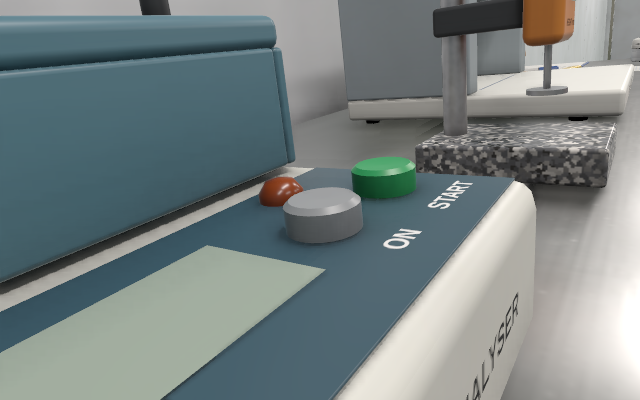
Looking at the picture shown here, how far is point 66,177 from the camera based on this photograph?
4.86 inches

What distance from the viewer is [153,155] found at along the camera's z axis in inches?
5.71

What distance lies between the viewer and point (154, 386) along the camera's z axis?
7.2 cm

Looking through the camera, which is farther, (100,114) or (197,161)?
(197,161)

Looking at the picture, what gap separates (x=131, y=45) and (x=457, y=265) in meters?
0.111

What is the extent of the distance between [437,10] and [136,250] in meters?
0.364

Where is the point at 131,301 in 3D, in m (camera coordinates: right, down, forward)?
(-0.042, 0.022, 0.101)

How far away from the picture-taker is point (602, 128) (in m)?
0.394

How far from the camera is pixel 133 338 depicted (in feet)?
0.283

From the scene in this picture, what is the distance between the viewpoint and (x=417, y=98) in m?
0.677

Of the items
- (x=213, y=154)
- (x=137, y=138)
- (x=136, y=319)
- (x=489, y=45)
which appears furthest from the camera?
(x=489, y=45)

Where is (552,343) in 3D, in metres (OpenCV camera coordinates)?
(0.092, 0.057, 0.180)

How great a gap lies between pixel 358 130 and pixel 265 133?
1.729ft

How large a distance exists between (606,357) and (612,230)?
12.8cm

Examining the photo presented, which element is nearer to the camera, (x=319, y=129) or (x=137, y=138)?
(x=137, y=138)

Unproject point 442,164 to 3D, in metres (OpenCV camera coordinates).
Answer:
(0.108, -0.031, 0.402)

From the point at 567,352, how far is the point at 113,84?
184 mm

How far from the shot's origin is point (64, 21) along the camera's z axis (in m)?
0.121

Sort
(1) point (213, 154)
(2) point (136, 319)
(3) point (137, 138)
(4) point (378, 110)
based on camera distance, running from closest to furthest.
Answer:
1. (2) point (136, 319)
2. (3) point (137, 138)
3. (1) point (213, 154)
4. (4) point (378, 110)

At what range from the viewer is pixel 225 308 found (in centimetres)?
9.3

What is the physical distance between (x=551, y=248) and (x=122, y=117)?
231 mm

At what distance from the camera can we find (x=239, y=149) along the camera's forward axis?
17.6 centimetres

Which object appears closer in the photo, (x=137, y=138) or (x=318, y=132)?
(x=137, y=138)
